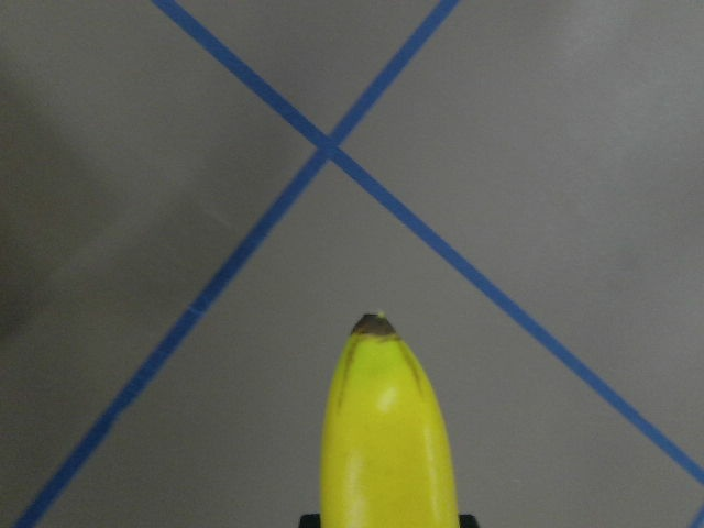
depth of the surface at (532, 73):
0.359 m
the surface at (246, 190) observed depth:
0.322 m
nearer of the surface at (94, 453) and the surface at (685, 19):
the surface at (94, 453)
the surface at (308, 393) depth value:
0.338 m
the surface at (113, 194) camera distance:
0.306 m
